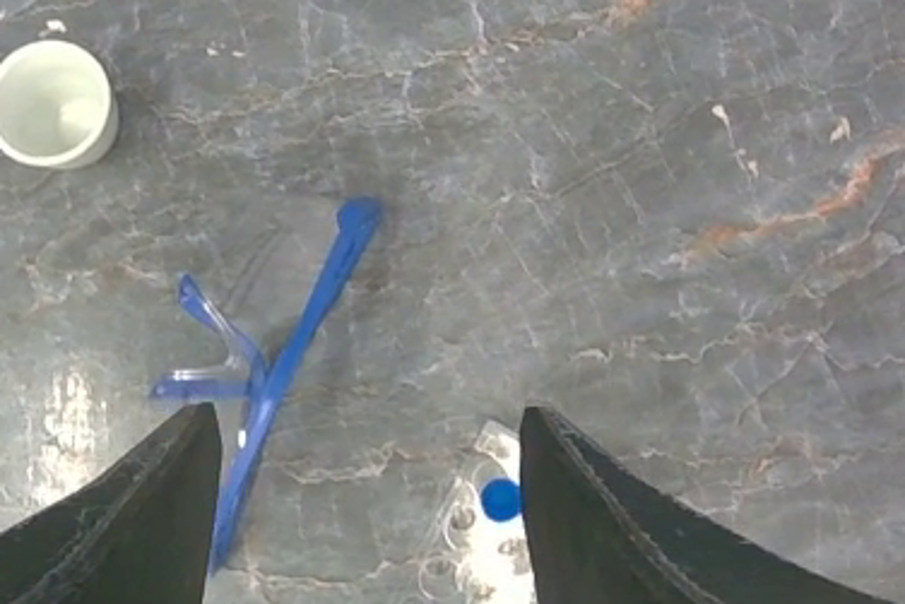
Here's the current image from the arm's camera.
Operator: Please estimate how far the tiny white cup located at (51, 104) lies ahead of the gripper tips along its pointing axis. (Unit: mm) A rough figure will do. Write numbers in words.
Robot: Two hundred five millimetres
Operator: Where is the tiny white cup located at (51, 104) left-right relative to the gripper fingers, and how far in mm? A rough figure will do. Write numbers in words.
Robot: One hundred twenty millimetres left
